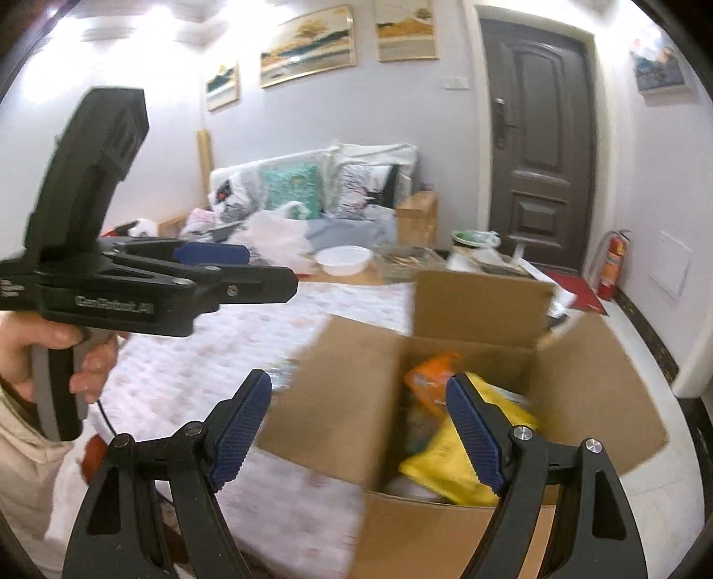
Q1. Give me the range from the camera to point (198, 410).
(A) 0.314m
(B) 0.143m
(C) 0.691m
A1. A

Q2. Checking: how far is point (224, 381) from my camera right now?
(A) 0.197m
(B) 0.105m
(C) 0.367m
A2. C

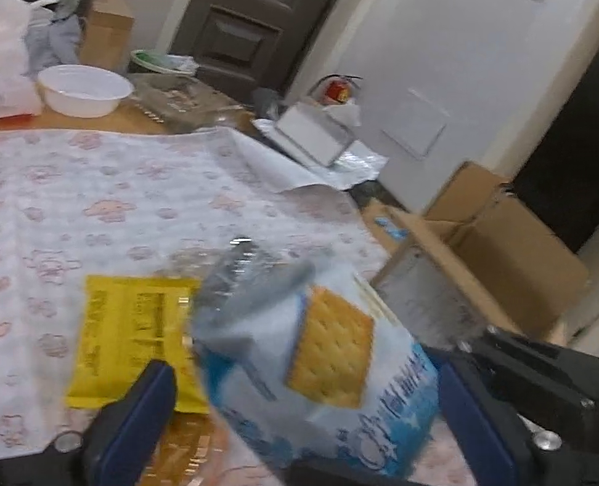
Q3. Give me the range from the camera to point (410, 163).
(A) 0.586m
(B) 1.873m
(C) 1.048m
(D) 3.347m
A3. B

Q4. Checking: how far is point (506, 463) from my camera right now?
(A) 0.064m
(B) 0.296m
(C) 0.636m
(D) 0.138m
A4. A

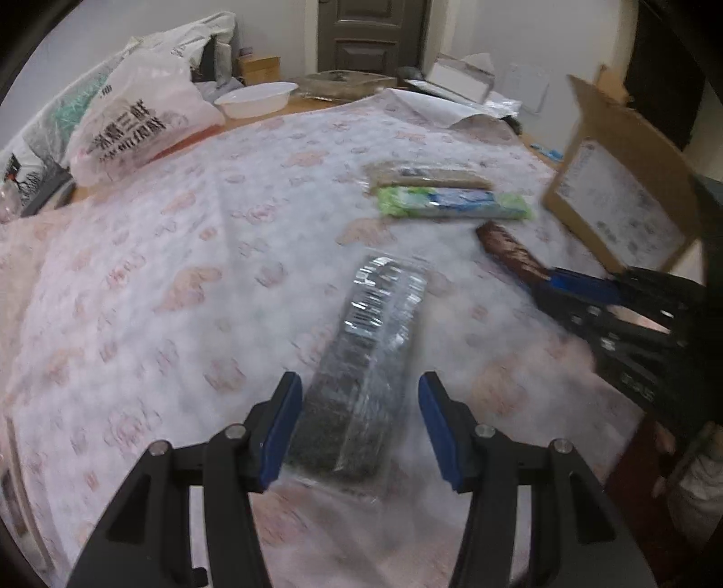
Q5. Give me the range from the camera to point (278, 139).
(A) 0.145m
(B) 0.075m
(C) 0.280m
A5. C

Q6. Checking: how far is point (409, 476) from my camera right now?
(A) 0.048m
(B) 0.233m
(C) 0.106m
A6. C

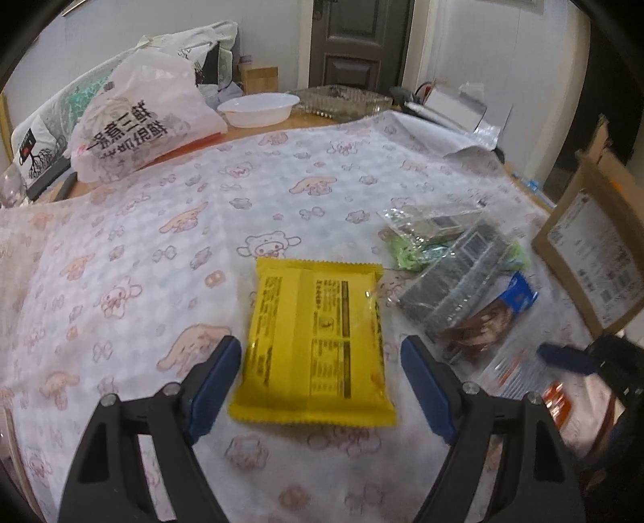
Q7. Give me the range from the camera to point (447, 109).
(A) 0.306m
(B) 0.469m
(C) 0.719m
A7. A

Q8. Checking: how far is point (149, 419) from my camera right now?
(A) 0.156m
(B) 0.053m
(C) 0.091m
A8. B

